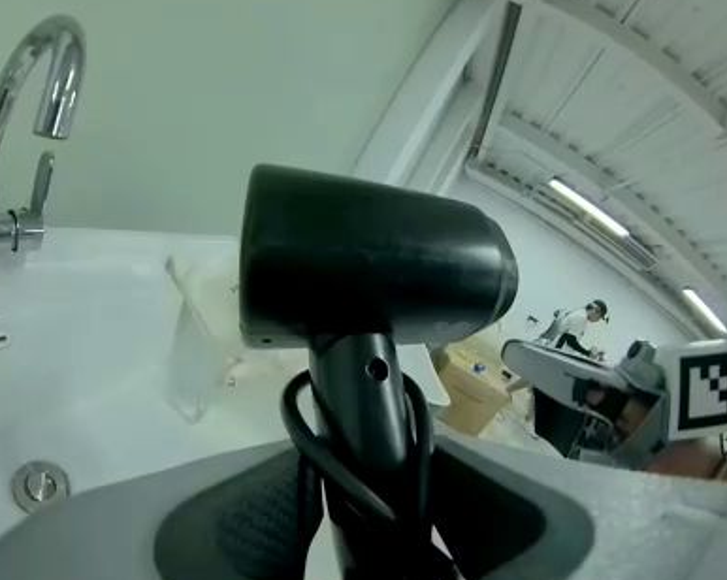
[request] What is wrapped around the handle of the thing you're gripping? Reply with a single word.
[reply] Cord
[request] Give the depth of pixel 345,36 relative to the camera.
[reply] 71.1cm.
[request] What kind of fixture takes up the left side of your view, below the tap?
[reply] A white sink basin
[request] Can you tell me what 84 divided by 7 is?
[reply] It's 12
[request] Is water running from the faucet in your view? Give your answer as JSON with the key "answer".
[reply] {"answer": "no"}
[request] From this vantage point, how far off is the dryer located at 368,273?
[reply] 9.0cm.
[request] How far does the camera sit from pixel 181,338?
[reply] 39.7cm.
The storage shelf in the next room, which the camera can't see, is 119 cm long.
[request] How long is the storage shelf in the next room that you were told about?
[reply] The storage shelf in the next room is 119 cm long.
